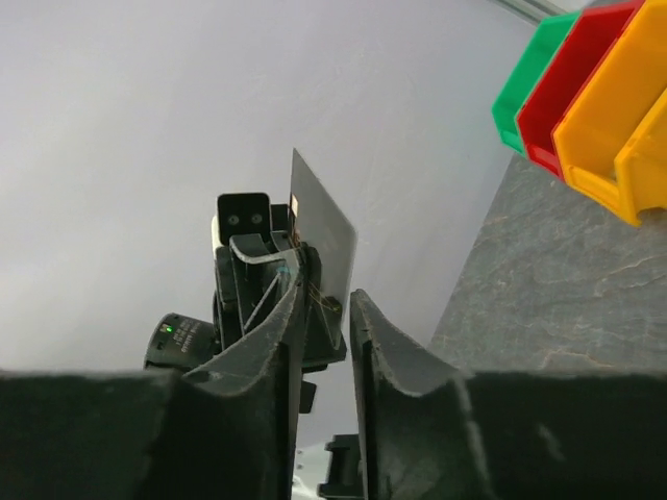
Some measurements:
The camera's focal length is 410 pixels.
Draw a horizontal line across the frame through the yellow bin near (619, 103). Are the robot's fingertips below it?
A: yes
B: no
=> A
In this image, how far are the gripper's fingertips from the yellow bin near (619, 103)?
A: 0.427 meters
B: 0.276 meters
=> A
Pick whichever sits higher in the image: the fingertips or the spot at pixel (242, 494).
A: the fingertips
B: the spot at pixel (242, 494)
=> A
